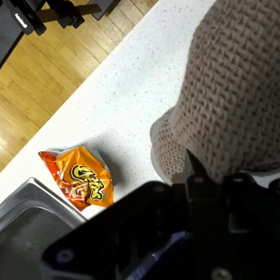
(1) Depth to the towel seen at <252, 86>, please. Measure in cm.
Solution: 12 cm
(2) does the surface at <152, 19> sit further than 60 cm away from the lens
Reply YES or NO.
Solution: NO
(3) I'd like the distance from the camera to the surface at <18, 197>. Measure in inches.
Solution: 21 in
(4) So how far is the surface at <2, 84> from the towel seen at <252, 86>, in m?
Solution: 1.57 m
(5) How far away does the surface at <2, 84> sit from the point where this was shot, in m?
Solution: 1.48 m
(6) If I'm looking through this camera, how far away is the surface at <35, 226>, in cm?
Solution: 75 cm
